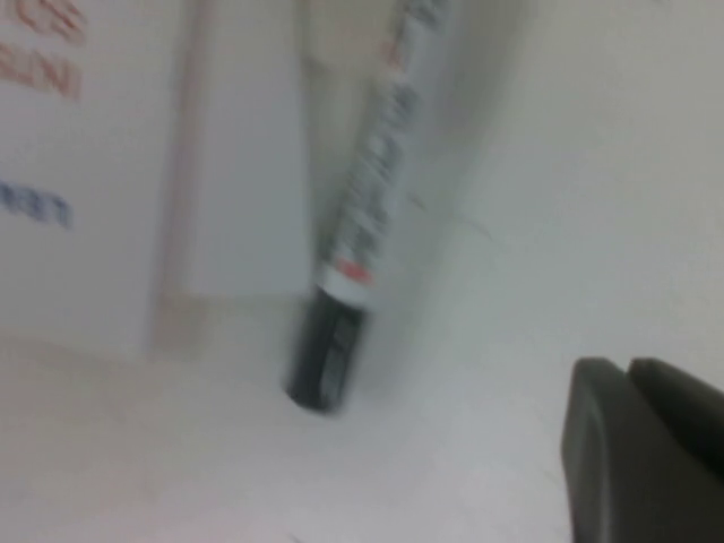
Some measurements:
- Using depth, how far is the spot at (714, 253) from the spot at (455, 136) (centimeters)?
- Around 7.2 centimeters, point to point.
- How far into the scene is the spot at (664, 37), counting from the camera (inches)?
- The spot at (664, 37) sits about 6.2 inches away.
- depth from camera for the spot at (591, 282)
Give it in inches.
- Approximately 6.9 inches.
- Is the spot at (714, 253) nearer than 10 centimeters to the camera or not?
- No.
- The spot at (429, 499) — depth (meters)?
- Close to 0.193 meters.
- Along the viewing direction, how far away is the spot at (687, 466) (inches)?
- 3.0 inches.
